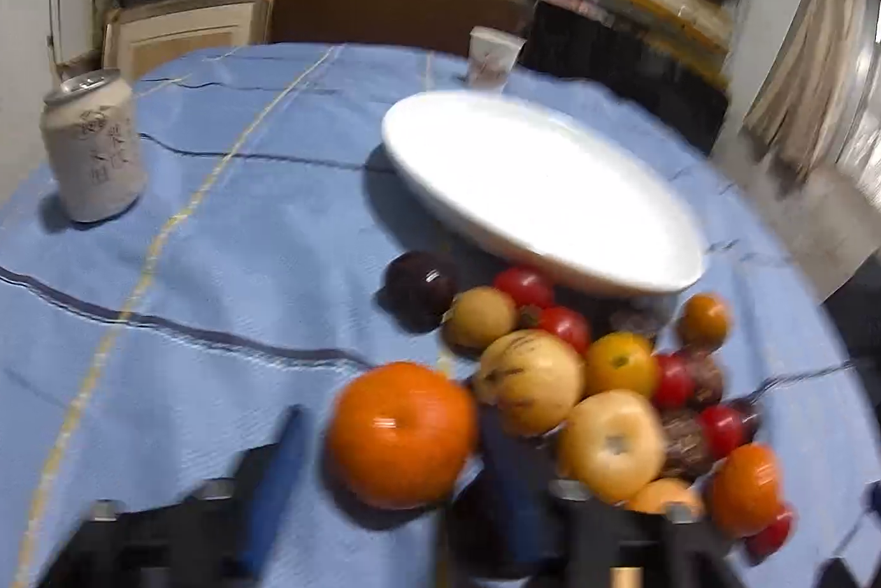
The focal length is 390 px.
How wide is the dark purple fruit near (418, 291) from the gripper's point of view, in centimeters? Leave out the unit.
3.1
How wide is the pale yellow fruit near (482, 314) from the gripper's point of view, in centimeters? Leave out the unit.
3.0
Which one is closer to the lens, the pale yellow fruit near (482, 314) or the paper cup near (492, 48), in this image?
pale yellow fruit
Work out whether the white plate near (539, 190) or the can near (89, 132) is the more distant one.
white plate
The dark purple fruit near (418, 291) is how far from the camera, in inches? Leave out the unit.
6.6
